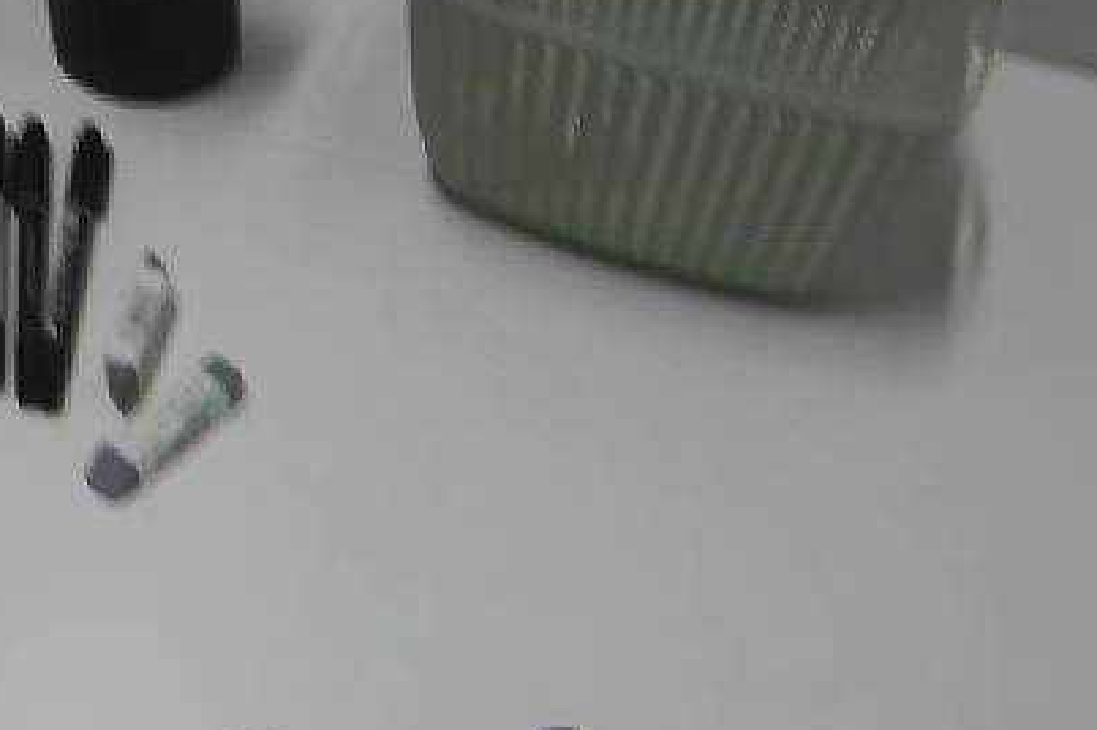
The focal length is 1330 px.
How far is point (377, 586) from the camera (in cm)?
41.3
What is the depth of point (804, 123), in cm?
43.5
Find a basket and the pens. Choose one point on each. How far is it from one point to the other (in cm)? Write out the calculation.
Basket: at (703, 102), depth ≈ 43.8 cm
Pens: at (31, 249), depth ≈ 47.2 cm
Gap in the image plane ≈ 23.3 cm
Depth gap = 47.2 − 43.8 = 3.4 cm
Distance = √(gap in the image plane² + depth gap²) = √(23.3² + 3.4²) = 23.5 cm
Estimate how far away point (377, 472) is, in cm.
43.9
